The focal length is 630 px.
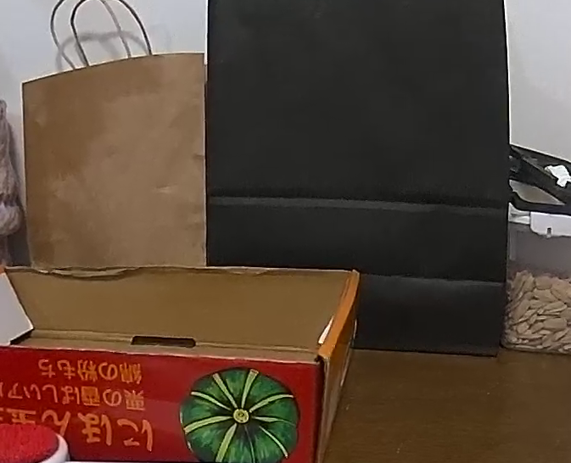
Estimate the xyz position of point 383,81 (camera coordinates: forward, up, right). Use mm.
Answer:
(520, 129, 83)

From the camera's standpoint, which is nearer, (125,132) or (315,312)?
(315,312)

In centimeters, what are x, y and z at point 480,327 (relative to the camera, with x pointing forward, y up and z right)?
(52.2, -7.6, 16.8)

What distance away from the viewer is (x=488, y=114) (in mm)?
506

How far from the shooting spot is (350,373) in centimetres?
47.7

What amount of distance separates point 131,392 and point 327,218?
0.273m

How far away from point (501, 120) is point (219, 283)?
276mm

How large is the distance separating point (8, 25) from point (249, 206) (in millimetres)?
381

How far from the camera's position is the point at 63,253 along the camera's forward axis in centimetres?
62.1

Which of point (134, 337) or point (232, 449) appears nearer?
point (232, 449)

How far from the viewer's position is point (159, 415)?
302mm

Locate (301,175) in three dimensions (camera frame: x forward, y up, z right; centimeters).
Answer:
(53.5, 4.7, 1.4)

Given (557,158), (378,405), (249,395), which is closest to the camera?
(249,395)

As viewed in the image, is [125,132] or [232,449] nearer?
[232,449]

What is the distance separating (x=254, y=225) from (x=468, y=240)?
0.181 metres

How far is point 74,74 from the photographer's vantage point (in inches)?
24.10

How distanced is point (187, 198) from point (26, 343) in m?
0.201

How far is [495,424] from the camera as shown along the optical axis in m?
0.384

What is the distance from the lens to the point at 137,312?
0.543 meters

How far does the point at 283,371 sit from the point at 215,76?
1.066ft

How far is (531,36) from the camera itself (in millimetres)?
604

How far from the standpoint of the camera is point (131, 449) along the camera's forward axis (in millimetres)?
309

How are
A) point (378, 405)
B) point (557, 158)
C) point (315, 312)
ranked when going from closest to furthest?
point (378, 405) → point (315, 312) → point (557, 158)
